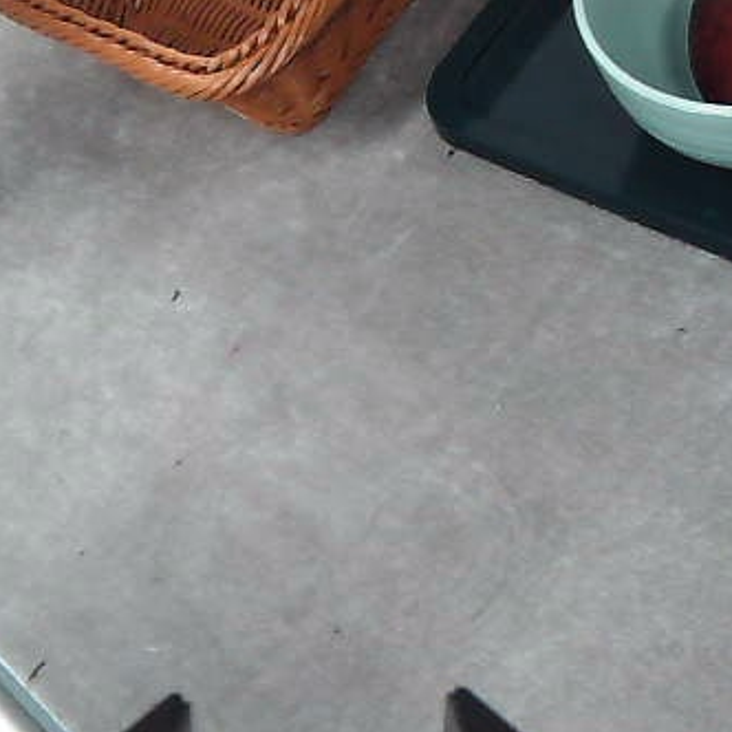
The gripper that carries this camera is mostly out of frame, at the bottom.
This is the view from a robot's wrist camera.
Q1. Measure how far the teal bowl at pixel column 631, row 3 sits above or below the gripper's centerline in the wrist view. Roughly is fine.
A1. 0.10 metres up

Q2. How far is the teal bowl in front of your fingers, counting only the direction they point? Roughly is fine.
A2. around 0.25 metres

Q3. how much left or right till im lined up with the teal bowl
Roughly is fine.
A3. 0.10 metres right

